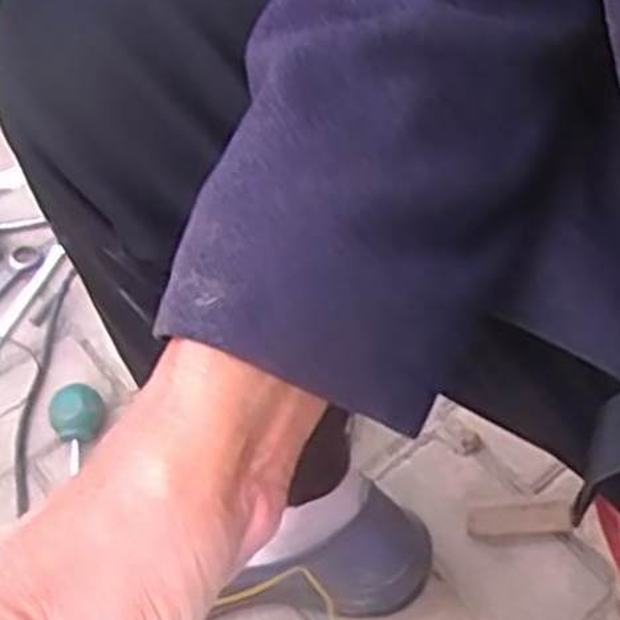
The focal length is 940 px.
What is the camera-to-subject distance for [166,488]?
0.831ft

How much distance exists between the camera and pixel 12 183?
3.313 feet

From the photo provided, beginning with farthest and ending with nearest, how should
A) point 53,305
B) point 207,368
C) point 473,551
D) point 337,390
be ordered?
point 53,305 > point 473,551 > point 337,390 > point 207,368

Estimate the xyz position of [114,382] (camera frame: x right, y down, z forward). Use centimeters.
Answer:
(-17.8, 6.5, 85.1)

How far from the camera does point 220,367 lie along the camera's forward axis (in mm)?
269

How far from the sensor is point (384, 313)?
29.9 centimetres

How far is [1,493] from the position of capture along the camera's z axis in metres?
0.783

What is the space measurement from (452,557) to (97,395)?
1.073 feet

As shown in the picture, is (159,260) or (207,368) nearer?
(207,368)

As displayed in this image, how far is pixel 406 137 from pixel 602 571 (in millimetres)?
573

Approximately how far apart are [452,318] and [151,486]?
4.70 inches

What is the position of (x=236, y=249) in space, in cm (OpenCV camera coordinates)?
(-2.2, -1.8, 27.9)

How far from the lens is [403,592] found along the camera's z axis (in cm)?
68.8

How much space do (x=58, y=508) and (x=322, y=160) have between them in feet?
0.420

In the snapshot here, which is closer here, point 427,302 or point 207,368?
point 207,368

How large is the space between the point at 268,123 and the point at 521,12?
9.7cm

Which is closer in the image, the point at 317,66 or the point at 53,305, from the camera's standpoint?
the point at 317,66

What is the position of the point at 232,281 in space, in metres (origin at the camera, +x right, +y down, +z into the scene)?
(-0.023, -0.008, 0.276)

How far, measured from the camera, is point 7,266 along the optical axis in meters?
0.929

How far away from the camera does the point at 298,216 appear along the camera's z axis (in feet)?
0.926

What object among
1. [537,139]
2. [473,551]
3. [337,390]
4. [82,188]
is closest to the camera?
[337,390]

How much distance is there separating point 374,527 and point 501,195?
1.283 ft

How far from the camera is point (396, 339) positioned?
0.996ft
